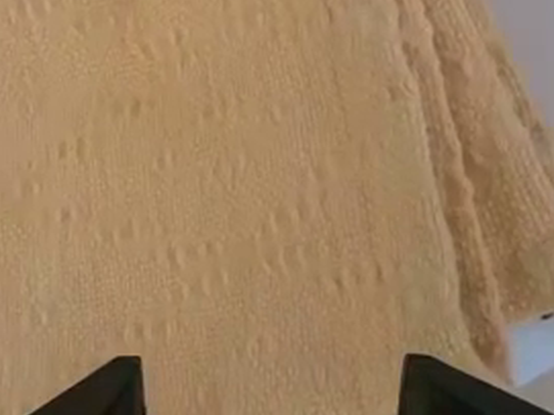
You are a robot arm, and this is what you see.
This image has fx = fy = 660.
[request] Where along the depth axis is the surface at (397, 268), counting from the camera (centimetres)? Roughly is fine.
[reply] Roughly 20 centimetres.
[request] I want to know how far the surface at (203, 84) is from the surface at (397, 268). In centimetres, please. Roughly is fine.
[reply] It's about 8 centimetres.
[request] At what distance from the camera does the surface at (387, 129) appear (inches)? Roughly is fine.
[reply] Maybe 8 inches.
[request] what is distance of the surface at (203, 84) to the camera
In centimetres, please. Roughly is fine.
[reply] Estimated at 21 centimetres.
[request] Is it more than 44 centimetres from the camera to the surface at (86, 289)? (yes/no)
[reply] no
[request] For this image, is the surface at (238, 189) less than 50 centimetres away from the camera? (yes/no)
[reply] yes
